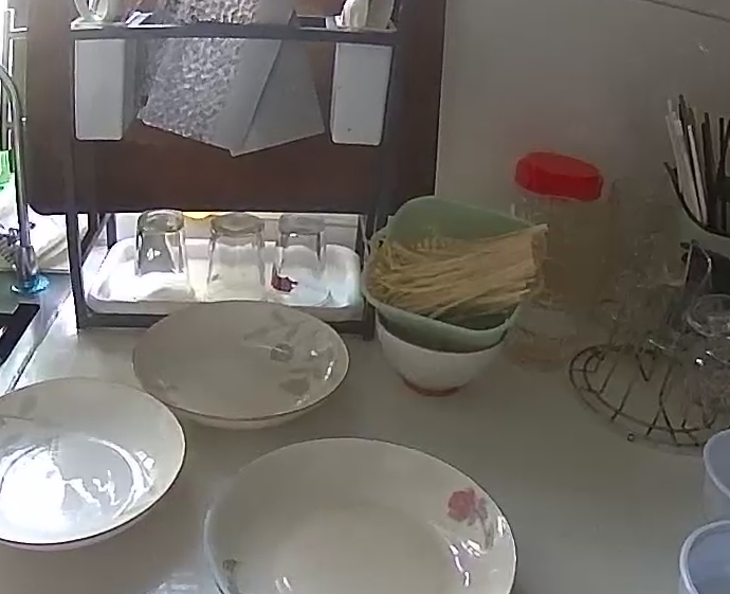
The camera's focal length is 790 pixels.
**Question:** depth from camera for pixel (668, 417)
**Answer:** ~69.6 centimeters

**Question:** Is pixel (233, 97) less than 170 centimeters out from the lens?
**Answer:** yes

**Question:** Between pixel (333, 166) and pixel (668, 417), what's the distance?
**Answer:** ~38.2 centimeters

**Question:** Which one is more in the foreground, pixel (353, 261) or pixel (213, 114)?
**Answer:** pixel (213, 114)

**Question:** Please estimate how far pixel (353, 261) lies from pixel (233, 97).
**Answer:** ~25.8 centimeters

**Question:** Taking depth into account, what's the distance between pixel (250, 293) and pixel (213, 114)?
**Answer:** ~20.0 centimeters

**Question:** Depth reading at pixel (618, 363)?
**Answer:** ~76.9 centimeters

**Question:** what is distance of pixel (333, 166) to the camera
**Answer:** ~72.9 centimeters

